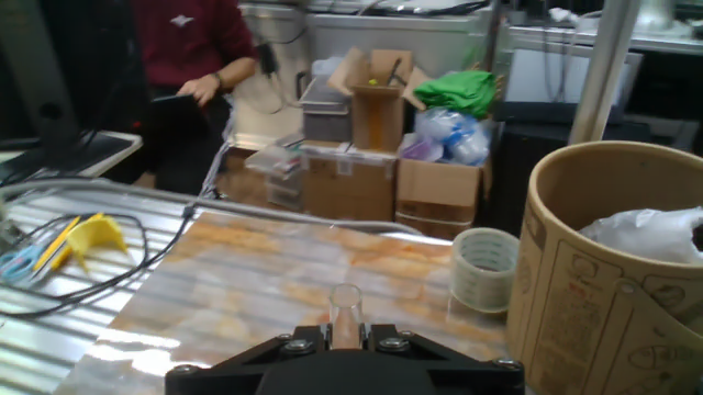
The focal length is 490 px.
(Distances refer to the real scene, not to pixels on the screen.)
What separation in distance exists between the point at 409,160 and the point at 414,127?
0.199 meters

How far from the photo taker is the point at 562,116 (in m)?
1.828

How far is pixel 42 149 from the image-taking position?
1108mm

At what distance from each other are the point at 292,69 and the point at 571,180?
1851mm

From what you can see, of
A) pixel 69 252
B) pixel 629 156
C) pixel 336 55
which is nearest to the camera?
pixel 629 156

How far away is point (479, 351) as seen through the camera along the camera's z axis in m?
0.580

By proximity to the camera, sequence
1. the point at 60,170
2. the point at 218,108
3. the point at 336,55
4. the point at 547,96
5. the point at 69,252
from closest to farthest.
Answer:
1. the point at 69,252
2. the point at 60,170
3. the point at 218,108
4. the point at 547,96
5. the point at 336,55

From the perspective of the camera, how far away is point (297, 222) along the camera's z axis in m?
0.788

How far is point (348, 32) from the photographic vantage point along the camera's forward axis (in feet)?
6.636

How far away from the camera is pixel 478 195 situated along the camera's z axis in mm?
1804

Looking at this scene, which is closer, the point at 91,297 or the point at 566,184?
the point at 566,184

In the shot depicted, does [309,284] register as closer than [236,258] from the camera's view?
Yes

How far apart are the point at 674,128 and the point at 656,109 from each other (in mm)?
131

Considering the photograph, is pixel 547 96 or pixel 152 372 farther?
pixel 547 96

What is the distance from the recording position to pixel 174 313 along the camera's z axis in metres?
0.632

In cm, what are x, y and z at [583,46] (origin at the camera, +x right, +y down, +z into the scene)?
(82.7, -52.9, 180.2)

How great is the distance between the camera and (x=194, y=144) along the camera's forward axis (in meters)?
1.606

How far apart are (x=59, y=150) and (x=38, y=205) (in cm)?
27.3

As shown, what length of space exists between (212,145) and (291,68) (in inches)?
29.28

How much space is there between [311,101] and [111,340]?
1.423m

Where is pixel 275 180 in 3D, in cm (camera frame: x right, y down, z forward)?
(-35.8, -5.6, 222.8)

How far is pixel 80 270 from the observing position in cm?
69.8

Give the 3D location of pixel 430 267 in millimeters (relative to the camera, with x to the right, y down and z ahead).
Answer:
(107, 105, 702)
